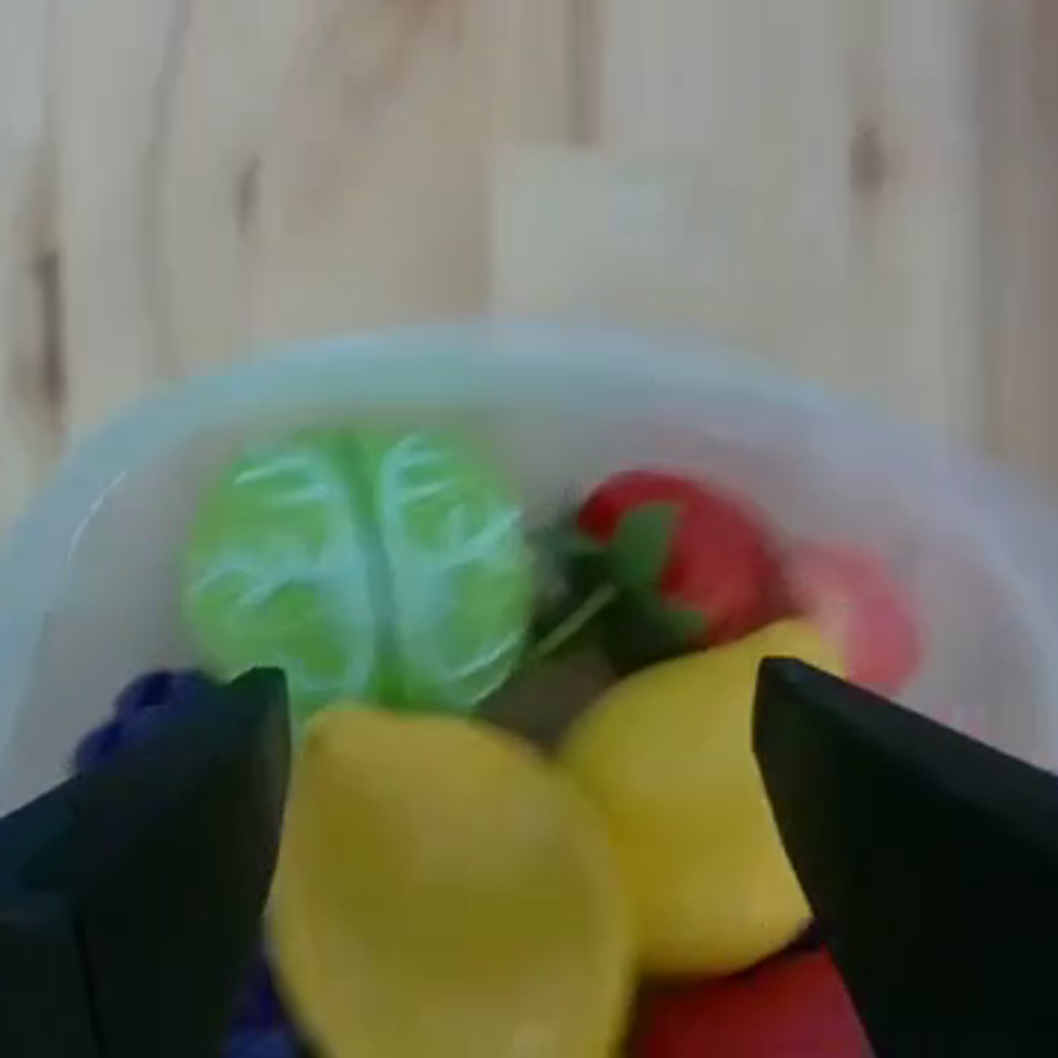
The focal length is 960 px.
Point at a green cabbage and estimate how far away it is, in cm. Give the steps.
Position in the image: (357, 568)
Edge pixels: (179, 591), (533, 555)
Size in the image = √((533 − 179)² + (591 − 555)²) = 356 px
Real size ≈ 5.0 cm
Distance from the camera = focal length × real size / size in the image = 960 × 5.0 / 356 = 13.5 cm
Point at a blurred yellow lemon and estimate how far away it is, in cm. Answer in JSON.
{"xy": [436, 883], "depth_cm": 12.4}
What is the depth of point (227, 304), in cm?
17.4
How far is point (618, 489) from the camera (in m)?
0.150
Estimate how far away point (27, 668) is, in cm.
16.9
